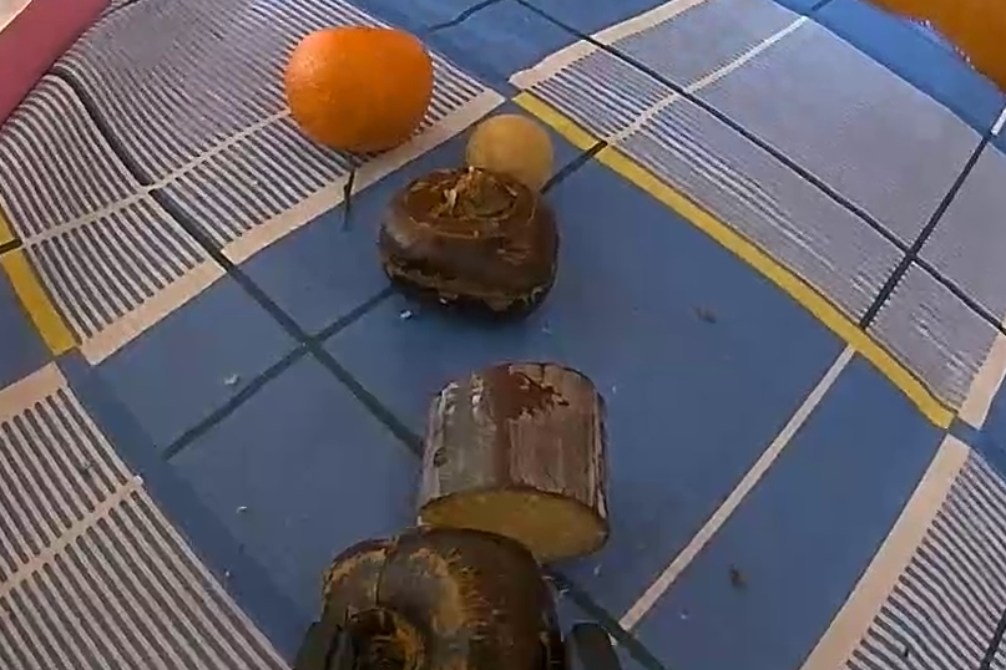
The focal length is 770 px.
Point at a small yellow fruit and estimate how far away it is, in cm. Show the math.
Location: (516, 146)
Opposite edges: (472, 131), (554, 162)
Apparent size = √((554 − 472)² + (162 − 131)²) = 88 px
True size ≈ 2.4 cm
Distance = focal length × true size ÷ apparent size = 770 × 2.4 ÷ 88 = 21.0 cm
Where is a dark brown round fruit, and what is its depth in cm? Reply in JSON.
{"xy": [454, 624], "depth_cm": 11.5}
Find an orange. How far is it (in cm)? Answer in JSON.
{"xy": [357, 85], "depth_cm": 18.7}
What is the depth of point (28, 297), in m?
0.174
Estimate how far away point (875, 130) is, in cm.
23.5
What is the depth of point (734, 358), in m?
0.184
